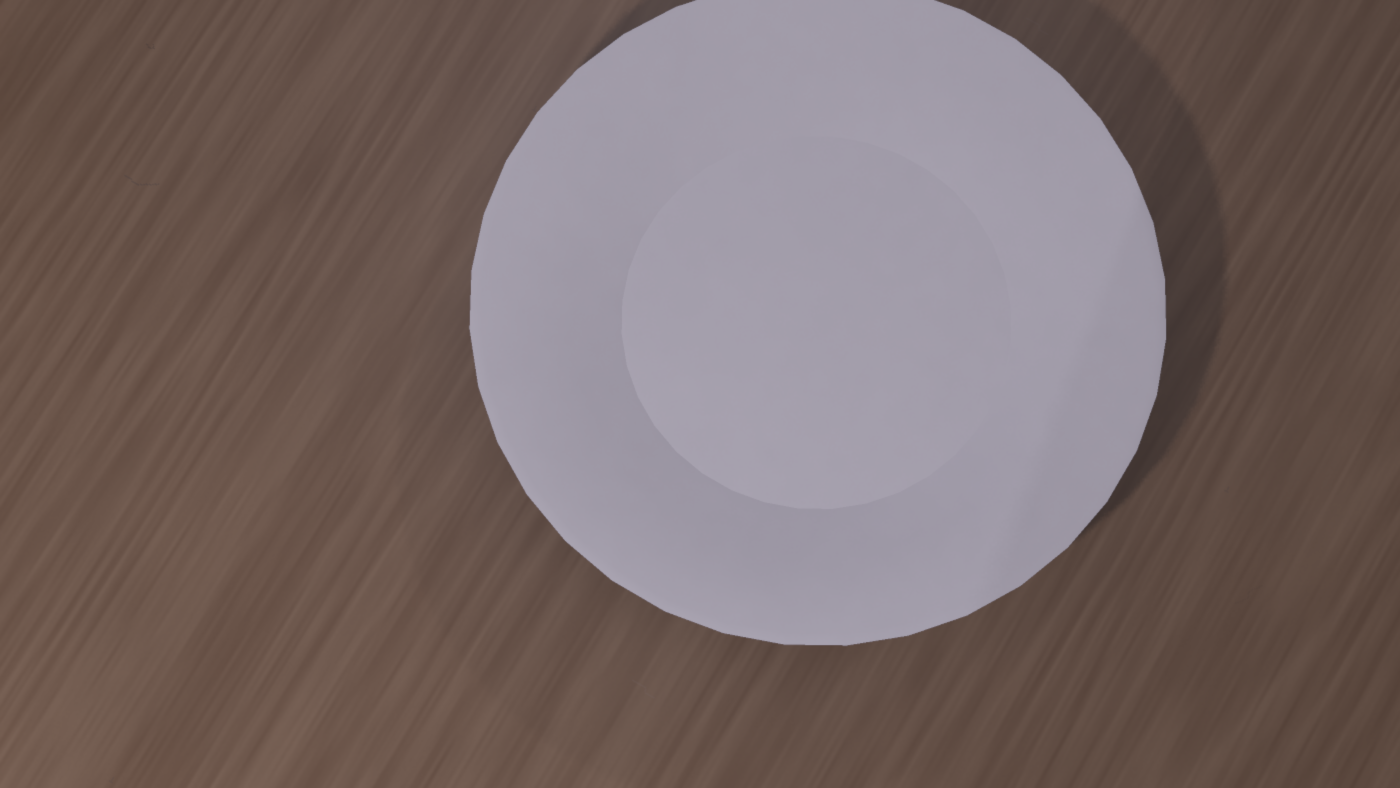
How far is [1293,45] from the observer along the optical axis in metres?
1.009

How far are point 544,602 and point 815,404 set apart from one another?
0.294 ft

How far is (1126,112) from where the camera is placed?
1004 millimetres

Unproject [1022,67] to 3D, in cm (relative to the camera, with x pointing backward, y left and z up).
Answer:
(-98.9, -8.7, 8.8)

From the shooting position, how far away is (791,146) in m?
0.998

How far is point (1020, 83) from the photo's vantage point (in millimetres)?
989

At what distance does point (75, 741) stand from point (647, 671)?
151 mm

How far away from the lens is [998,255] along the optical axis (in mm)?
989

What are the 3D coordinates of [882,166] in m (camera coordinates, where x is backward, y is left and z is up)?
(-0.996, -0.050, 0.062)

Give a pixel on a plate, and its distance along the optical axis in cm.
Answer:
(818, 315), 98.5 cm

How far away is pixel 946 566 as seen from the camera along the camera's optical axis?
955 millimetres

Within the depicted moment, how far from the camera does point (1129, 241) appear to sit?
976 mm

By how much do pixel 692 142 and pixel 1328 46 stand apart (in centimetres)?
17.8

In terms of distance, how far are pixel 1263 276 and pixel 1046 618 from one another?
11.3 cm

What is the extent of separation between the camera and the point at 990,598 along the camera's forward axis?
948 mm
